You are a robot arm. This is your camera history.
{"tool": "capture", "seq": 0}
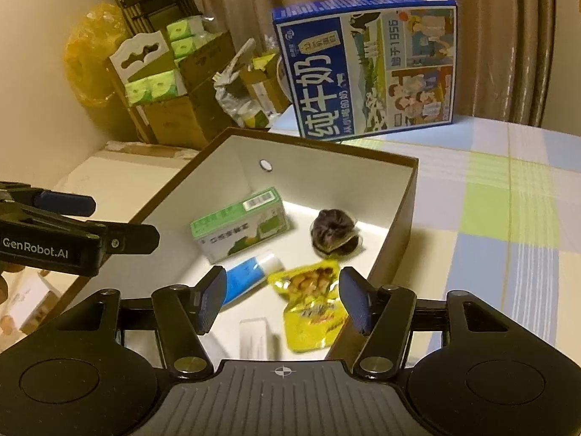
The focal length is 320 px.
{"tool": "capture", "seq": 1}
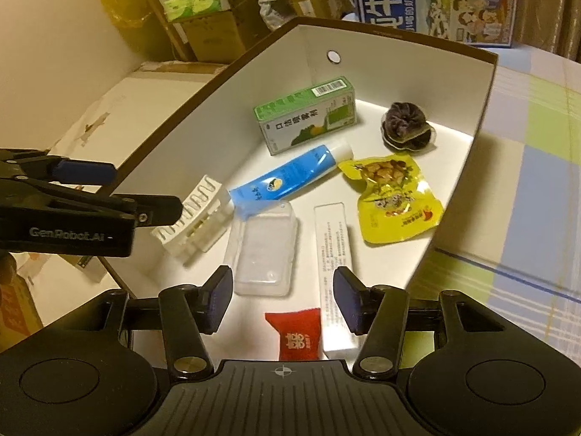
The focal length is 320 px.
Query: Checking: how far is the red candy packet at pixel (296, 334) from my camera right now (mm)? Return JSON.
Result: {"value_mm": 222}
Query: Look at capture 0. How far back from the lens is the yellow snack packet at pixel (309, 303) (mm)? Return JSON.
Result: {"value_mm": 305}
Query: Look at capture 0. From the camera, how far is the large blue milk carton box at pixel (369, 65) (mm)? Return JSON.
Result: {"value_mm": 423}
